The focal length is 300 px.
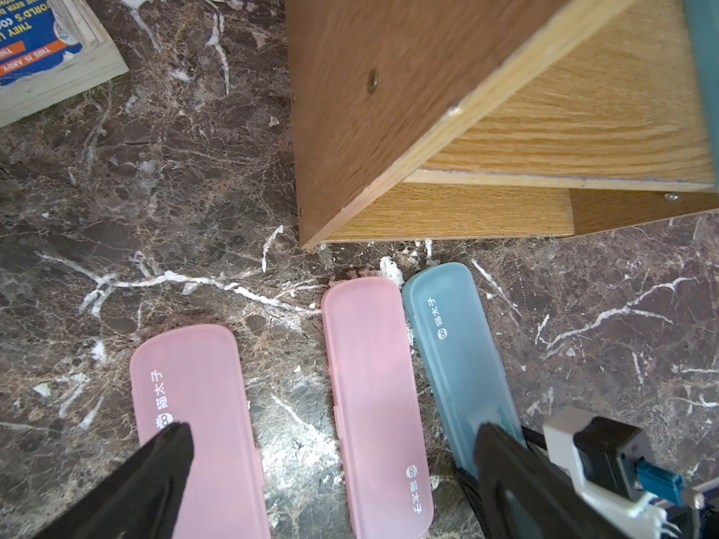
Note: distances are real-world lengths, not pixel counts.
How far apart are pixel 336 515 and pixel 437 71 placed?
31.1 centimetres

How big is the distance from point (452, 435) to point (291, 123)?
0.313 metres

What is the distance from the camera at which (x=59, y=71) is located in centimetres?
19.1

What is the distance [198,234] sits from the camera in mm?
239

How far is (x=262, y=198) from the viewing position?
260mm

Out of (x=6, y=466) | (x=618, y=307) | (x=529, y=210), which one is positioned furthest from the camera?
(x=618, y=307)

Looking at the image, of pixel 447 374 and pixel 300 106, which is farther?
pixel 447 374

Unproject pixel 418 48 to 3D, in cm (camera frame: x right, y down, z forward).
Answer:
(1.8, -6.5, 9.7)

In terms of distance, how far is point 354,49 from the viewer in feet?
0.474

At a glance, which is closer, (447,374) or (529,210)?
(447,374)

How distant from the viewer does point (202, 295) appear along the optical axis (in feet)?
0.776

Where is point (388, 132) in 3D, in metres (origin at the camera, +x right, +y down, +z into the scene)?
(0.010, -0.048, 0.115)

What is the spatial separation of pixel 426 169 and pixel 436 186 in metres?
0.196

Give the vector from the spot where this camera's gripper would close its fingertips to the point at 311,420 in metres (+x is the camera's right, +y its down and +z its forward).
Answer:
(-0.034, 0.073, 0.166)

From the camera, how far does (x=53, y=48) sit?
18.6 centimetres

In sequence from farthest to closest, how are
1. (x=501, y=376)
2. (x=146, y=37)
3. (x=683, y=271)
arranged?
1. (x=683, y=271)
2. (x=501, y=376)
3. (x=146, y=37)

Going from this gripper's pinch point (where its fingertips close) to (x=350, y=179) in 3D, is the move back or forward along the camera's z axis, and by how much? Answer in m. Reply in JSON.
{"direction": "forward", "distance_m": 0.054}

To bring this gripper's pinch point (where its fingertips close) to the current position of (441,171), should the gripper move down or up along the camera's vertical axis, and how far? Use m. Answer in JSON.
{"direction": "up", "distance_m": 0.085}

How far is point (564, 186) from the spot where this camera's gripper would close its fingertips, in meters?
0.144

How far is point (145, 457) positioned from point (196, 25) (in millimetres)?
316

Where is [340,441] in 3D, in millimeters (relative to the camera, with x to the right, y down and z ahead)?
(-17, 139, 260)

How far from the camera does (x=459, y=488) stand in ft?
1.011

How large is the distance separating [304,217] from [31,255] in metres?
0.199

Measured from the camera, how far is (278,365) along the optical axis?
254 millimetres

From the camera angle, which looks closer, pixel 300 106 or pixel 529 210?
pixel 300 106

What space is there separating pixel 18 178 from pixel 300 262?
0.706 ft

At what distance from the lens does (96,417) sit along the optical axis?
20.4 centimetres
